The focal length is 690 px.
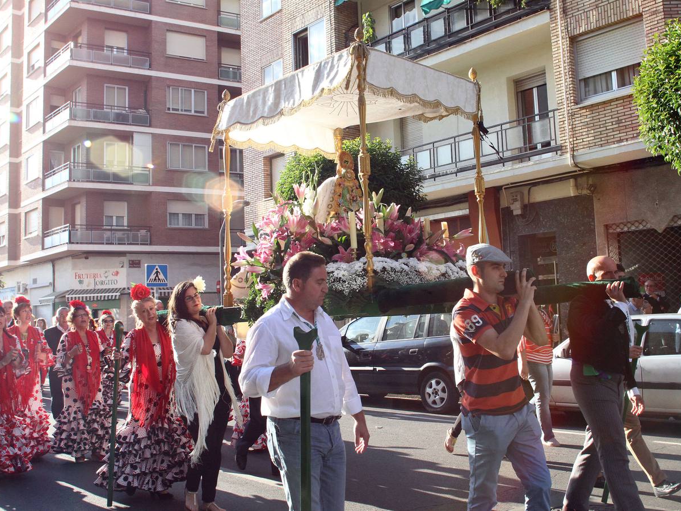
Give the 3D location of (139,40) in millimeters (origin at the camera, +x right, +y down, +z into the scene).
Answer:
(-9991, -10695, 34177)

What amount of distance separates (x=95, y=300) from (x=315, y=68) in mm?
28526

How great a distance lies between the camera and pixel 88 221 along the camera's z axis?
32.4m

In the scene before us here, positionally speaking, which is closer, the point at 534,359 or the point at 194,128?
the point at 534,359

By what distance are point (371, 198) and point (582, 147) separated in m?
8.77

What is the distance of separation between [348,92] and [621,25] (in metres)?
9.38

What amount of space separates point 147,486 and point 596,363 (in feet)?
13.3

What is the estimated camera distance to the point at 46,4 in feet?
116

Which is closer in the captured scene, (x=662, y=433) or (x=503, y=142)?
(x=662, y=433)

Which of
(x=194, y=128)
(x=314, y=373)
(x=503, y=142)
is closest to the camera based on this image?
(x=314, y=373)

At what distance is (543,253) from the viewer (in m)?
15.9

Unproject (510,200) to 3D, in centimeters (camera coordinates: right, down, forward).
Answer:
(395, -128, 1605)

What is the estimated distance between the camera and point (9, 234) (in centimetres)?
3836

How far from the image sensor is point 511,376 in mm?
4090

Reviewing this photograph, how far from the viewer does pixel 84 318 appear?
876cm

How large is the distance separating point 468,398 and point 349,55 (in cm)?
303

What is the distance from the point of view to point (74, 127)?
32.4m

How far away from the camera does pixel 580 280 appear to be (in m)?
14.7

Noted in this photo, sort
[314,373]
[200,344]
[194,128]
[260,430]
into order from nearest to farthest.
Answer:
[314,373] → [200,344] → [260,430] → [194,128]

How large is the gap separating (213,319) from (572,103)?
11013 mm

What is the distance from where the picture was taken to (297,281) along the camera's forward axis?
3.79 metres

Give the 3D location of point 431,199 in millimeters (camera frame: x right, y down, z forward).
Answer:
(2315, -1435, 17549)

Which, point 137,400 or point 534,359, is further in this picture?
point 534,359
